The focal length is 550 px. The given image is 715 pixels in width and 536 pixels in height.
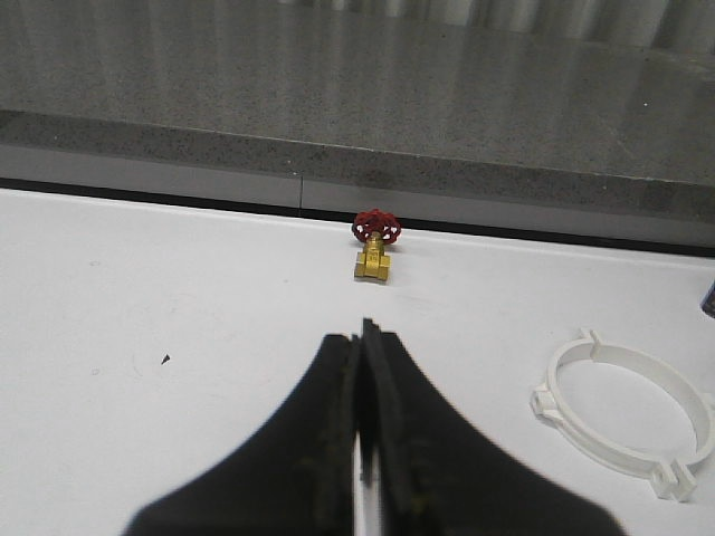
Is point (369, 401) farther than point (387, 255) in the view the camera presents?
No

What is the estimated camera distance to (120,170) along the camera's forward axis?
618mm

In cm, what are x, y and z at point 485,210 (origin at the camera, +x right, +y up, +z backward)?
(14.6, 3.8, -63.0)

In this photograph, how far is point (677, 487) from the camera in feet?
1.286

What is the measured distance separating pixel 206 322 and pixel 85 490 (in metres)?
0.165

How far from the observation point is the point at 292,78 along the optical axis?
0.752 metres

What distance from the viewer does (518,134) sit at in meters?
0.662

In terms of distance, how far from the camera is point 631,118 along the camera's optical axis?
74.2cm

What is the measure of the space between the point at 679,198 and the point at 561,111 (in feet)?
0.676

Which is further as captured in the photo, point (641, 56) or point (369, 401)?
point (641, 56)

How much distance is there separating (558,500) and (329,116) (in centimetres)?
61.8

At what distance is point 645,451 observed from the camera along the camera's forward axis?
419 mm

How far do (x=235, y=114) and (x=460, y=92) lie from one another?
12.83 inches

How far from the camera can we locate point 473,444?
0.076m

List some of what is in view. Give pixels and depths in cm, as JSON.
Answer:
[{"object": "red handle", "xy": [377, 221], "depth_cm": 58.3}]

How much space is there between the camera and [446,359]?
479mm

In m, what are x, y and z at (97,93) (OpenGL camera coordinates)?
(-0.300, 0.173, -0.636)

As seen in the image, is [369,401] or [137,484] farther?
[137,484]
